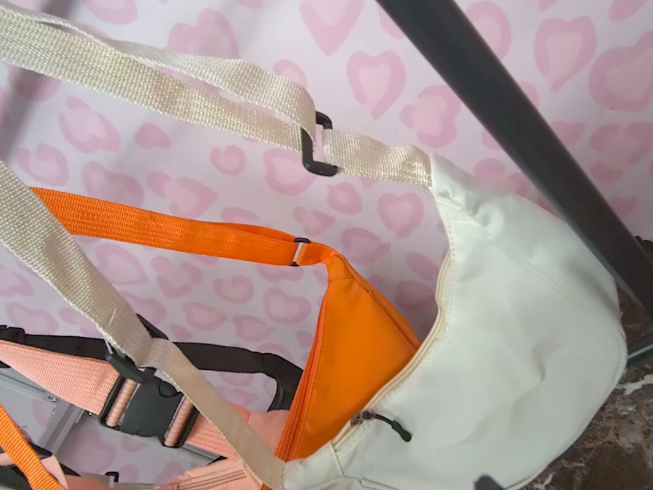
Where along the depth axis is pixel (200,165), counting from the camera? Pixel (200,165) sits about 49.7 cm away.
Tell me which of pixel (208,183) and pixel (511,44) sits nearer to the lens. Pixel (511,44) sits closer.
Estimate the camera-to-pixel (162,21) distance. Approximately 42.2 cm.
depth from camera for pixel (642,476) About 34.1 cm from the camera.
